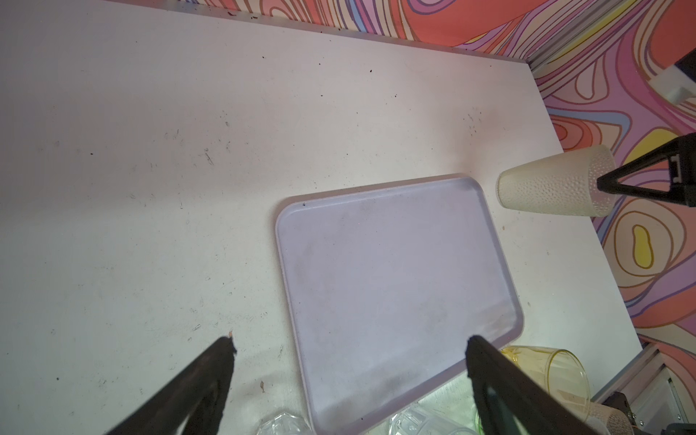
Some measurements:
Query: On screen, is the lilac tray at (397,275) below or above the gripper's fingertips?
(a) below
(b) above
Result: (b) above
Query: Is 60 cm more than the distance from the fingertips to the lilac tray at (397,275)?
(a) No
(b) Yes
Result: (b) Yes
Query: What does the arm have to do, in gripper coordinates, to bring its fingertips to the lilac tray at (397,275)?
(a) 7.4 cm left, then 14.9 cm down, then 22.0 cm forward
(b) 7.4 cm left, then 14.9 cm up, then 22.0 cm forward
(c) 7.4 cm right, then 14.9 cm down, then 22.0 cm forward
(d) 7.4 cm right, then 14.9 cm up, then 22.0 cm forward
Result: (c) 7.4 cm right, then 14.9 cm down, then 22.0 cm forward
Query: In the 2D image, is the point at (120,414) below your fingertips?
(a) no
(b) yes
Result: (b) yes
